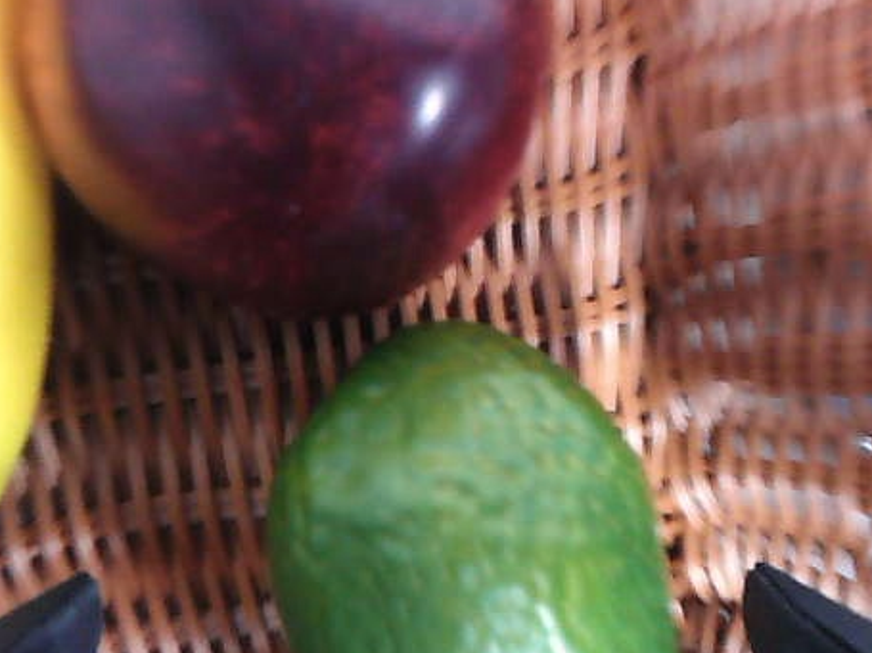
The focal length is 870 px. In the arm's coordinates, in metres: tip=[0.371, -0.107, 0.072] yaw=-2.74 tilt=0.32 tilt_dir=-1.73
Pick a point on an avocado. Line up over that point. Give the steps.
Avocado: at (470, 577)
Spot straight below the gripper: (433, 593)
Gap right in the image ≈ -0.001 m
Gap up in the image ≈ 0.009 m
Image right, in the arm's axes = (cos(yaw), sin(yaw)) = (cos(-2.74), sin(-2.74)) = (-0.920, -0.391)
Image up, in the arm's axes = (-sin(yaw), cos(yaw)) = (0.391, -0.920)
Move = gap right * image right + gap up * image up = -0.001 * (-0.920, -0.391) + 0.009 * (0.391, -0.920) = (0.004, -0.008) m
New position = tip + move = (0.371, -0.107) + (0.004, -0.008) = (0.375, -0.115) m
Length of the move = sqrt(0.004^2 + (-0.008)^2) = 0.009 m
Lined up before the move (within 0.02 m)? 0.009 < 0.02, so yes
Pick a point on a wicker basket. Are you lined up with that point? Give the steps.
Wicker basket: at (815, 269)
Spot straight below the gripper: (433, 593)
Gap right in the image ≈ 0.065 m
Gap up in the image ≈ 0.046 m
Image right, in the arm's axes = (cos(yaw), sin(yaw)) = (cos(-2.74), sin(-2.74)) = (-0.920, -0.391)
Image up, in the arm's axes = (-sin(yaw), cos(yaw)) = (0.391, -0.920)
Move = gap right * image right + gap up * image up = 0.065 * (-0.920, -0.391) + 0.046 * (0.391, -0.920) = (-0.042, -0.068) m
New position = tip + move = (0.371, -0.107) + (-0.042, -0.068) = (0.329, -0.175) m
Length of the move = sqrt((-0.042)^2 + (-0.068)^2) = 0.080 m
Lined up (within 0.02 m)? 0.080 >= 0.02, so no
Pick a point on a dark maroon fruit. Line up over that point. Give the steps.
Dark maroon fruit: at (299, 96)
Spot straight below the gripper: (433, 593)
Gap right in the image ≈ -0.019 m
Gap up in the image ≈ 0.063 m
Image right, in the arm's axes = (cos(yaw), sin(yaw)) = (cos(-2.74), sin(-2.74)) = (-0.920, -0.391)
Image up, in the arm's axes = (-sin(yaw), cos(yaw)) = (0.391, -0.920)
Move = gap right * image right + gap up * image up = -0.019 * (-0.920, -0.391) + 0.063 * (0.391, -0.920) = (0.042, -0.051) m
New position = tip + move = (0.371, -0.107) + (0.042, -0.051) = (0.413, -0.158) m
Length of the move = sqrt(0.042^2 + (-0.051)^2) = 0.066 m
Lined up before the move (within 0.02 m)? 0.066 >= 0.02, so no
